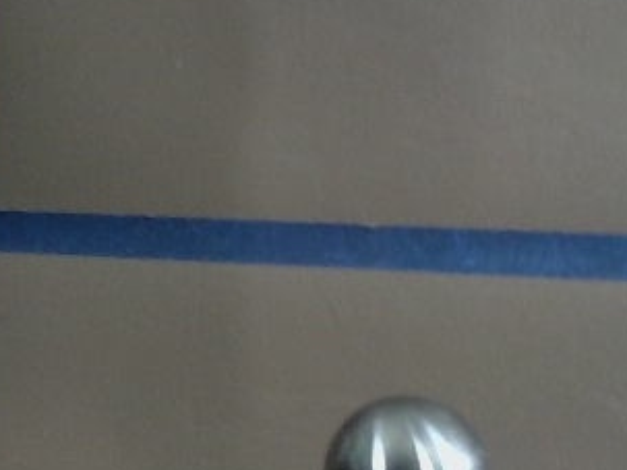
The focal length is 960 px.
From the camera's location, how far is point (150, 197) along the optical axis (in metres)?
0.22

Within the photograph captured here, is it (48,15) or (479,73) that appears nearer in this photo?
(479,73)

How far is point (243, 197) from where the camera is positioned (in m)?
0.22

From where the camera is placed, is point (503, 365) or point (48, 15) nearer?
point (503, 365)

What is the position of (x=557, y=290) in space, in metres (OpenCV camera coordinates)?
(0.052, 0.012, 0.202)

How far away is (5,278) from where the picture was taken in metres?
0.23

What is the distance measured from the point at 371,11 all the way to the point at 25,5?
0.08 meters

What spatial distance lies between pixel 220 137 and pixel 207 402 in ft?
0.20

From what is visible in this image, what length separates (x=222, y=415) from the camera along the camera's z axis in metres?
0.22

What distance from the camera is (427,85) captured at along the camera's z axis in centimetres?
20.7

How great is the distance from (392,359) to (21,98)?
0.345 ft

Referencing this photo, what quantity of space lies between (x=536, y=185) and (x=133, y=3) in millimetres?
100

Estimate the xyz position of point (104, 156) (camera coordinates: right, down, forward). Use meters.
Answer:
(-0.048, -0.018, 0.223)

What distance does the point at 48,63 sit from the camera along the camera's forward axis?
22.5cm

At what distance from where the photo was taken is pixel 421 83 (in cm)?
20.8

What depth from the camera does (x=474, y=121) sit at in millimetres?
205

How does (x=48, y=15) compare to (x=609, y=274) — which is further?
(x=48, y=15)

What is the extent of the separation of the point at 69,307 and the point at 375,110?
0.275ft

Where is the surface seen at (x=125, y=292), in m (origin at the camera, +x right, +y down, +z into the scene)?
(-0.043, 0.013, 0.222)

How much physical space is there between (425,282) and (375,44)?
0.174ft

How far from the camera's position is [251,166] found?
21.6 centimetres
